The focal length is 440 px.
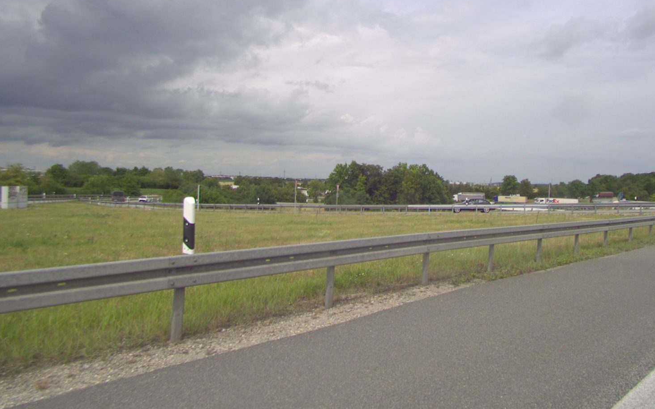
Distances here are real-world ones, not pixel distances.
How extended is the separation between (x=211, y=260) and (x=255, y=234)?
5142 millimetres

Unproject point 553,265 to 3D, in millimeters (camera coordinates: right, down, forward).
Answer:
(4482, 1163, 8667)

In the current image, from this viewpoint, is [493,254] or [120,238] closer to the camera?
[493,254]

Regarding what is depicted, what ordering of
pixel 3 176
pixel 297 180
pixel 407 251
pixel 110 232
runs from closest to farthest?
pixel 407 251 < pixel 110 232 < pixel 297 180 < pixel 3 176

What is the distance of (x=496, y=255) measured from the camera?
9.65 metres

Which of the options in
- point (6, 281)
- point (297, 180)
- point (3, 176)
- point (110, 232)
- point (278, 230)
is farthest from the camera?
point (3, 176)

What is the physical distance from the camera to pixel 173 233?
14875 millimetres

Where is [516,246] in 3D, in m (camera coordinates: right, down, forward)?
(4.44, 0.94, 10.29)

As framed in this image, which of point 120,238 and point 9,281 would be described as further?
point 120,238

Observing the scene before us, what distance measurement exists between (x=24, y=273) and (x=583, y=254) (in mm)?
11432

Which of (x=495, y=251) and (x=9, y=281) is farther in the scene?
(x=495, y=251)

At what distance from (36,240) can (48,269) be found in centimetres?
483

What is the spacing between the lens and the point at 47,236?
13051 millimetres

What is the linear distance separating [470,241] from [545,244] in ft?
17.6

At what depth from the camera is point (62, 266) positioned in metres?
8.81

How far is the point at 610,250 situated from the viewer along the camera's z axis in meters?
10.7

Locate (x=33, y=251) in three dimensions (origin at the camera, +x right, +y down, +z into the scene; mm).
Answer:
(-6889, 1047, 10806)

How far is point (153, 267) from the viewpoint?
8.88 m

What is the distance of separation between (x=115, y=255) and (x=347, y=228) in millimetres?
9722

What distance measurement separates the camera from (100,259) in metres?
9.85

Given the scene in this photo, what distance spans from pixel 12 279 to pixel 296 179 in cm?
3296

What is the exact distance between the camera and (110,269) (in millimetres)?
8627

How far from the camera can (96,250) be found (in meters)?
11.1
